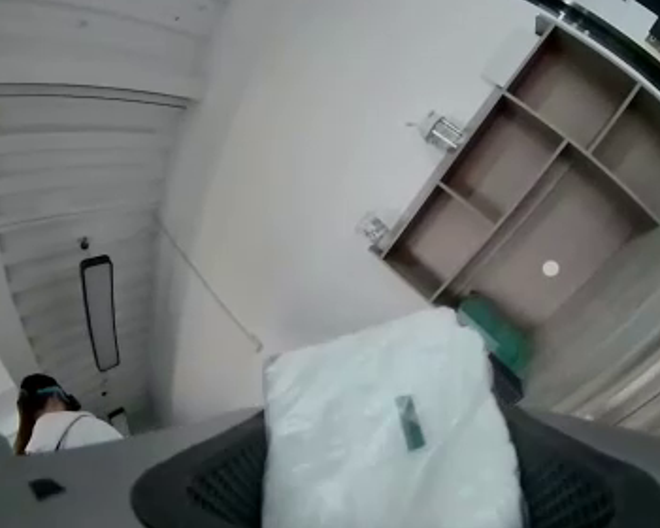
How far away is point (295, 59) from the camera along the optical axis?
1.129 meters

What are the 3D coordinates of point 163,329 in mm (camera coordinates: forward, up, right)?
(2584, -597, -1600)

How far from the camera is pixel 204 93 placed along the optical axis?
1551 millimetres

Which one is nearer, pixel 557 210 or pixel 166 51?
pixel 557 210

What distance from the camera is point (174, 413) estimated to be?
3.165 meters

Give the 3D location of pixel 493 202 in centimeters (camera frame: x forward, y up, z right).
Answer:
(78.7, 19.8, 50.2)

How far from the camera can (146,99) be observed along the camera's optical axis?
4.941 ft

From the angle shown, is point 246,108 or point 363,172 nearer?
point 363,172

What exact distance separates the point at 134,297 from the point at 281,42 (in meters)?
2.418

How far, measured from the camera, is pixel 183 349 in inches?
93.50

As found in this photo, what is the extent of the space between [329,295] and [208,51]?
63.31 inches

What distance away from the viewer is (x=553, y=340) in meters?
0.610

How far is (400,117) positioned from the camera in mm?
911

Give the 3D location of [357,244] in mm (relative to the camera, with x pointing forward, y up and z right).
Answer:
(1116, 78, 106)

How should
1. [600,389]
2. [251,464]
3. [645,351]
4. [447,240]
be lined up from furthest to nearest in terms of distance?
[447,240], [600,389], [645,351], [251,464]

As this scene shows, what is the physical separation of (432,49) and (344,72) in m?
0.355

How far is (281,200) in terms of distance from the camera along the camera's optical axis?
131.4cm

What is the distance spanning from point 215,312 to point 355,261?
1178mm

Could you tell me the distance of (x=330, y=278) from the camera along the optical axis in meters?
1.229

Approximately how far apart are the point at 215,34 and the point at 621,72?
6.372ft

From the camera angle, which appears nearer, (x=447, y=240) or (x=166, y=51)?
(x=447, y=240)

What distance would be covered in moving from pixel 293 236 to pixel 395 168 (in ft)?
1.857

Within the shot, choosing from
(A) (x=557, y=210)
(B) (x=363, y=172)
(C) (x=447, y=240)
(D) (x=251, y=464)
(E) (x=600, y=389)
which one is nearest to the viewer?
(D) (x=251, y=464)
